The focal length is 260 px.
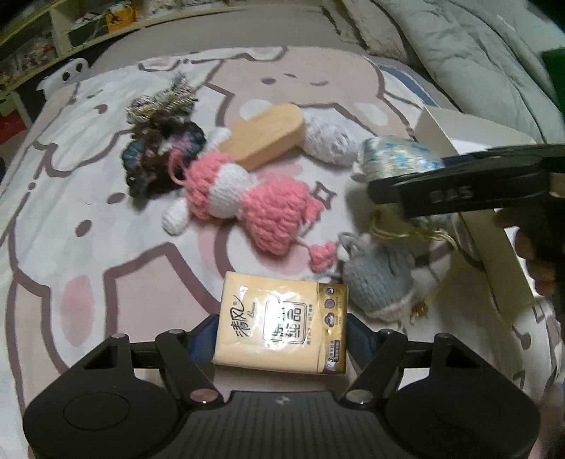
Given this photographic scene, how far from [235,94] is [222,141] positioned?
17.9cm

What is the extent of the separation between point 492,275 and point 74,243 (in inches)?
16.30

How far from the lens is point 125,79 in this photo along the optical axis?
0.338 m

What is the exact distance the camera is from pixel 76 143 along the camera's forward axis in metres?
0.254

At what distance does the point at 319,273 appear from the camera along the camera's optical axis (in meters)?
0.203

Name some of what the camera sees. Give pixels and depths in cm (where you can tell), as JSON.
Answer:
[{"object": "white knit ball", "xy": [327, 141], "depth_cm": 24.6}, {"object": "pink crochet doll", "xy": [248, 198], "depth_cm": 18.8}, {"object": "grey quilt", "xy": [476, 52]}, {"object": "pouch", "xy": [395, 159], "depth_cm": 17.6}, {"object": "wooden block", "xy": [268, 138], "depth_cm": 23.2}, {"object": "yellow tissue pack", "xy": [279, 325], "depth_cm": 12.7}]

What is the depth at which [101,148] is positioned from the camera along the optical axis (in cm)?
25.3

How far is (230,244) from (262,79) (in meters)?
0.307

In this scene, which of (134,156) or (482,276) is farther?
(482,276)

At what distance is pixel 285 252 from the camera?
0.198 meters

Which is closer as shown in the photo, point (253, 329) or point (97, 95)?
point (253, 329)

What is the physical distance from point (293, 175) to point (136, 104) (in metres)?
0.228

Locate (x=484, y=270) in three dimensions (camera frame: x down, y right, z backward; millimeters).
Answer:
(14, 216, -220)

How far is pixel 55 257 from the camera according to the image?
0.589 feet

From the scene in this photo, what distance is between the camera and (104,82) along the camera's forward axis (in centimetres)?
33.4

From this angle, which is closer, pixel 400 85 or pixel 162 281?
pixel 162 281

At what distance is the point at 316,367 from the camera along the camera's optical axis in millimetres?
120

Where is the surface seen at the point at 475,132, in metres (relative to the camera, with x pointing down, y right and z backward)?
(-0.201, 0.311, -0.301)
